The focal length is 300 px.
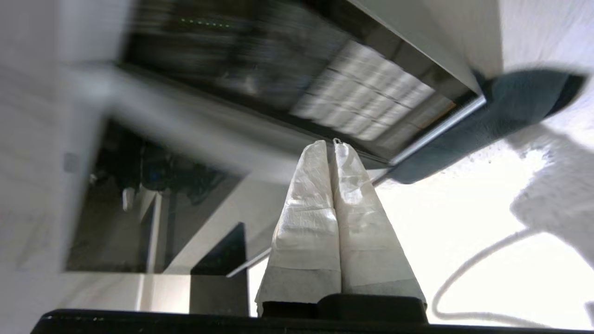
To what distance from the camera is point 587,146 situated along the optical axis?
20.1 centimetres

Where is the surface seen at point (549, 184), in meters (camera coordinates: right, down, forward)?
(0.185, 0.013, 0.213)

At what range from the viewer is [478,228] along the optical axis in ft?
0.80

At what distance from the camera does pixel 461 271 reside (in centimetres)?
24.6

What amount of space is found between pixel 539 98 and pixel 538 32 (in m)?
0.06

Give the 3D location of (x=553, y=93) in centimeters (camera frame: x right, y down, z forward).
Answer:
(19.4, -5.6, 22.0)

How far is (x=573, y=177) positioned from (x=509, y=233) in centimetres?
5.8

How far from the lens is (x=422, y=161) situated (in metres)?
0.28

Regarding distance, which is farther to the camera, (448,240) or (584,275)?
(448,240)

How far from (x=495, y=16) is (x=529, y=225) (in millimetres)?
184

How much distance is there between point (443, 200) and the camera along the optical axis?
27.3cm

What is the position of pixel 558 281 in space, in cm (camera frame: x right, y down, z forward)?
(17.7, 7.8, 19.7)

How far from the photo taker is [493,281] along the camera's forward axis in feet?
0.74

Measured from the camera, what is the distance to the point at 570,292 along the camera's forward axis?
191mm

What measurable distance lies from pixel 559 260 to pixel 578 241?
0.67 inches

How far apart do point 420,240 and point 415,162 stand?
0.07 metres

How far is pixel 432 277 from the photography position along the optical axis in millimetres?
265

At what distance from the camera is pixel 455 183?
26.7 cm

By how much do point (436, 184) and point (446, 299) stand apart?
0.10 meters
